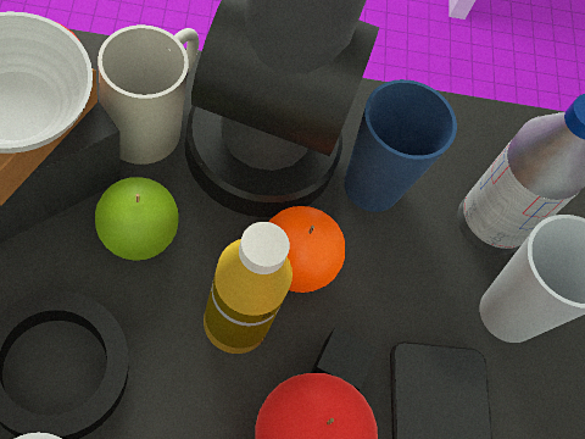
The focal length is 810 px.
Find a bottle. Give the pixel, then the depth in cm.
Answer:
[535, 174], 59.3 cm

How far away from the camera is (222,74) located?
55.2cm

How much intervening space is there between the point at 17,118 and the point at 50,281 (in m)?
0.144

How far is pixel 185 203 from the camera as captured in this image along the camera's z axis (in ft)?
2.192

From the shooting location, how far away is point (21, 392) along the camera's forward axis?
57.8cm

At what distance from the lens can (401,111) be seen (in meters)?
0.655

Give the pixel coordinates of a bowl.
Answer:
(7, 82)

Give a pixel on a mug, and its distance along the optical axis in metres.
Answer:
[146, 73], 0.669 metres

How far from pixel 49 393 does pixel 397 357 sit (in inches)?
10.36

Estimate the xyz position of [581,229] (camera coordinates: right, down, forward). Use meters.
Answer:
(0.208, 0.007, 0.602)

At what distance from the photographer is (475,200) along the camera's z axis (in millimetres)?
672

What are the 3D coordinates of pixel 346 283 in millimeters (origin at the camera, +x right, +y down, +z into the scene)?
(44, 52, 663)

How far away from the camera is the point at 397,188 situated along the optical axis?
65.0 cm

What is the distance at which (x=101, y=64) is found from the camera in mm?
595

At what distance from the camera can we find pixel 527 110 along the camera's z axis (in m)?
0.775
